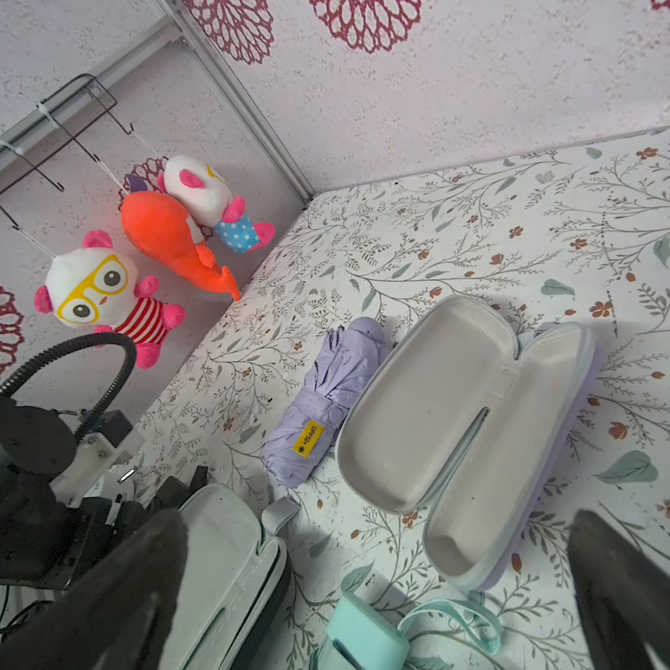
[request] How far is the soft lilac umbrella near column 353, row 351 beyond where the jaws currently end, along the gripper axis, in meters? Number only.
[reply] 0.273
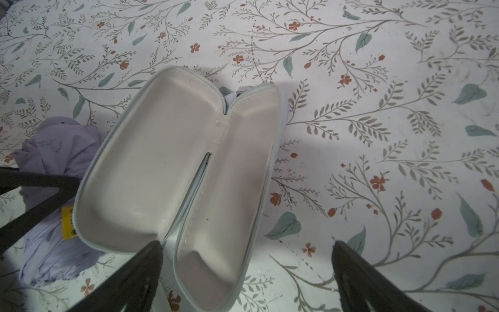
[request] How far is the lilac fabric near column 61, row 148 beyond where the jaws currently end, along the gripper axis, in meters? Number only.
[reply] 0.100
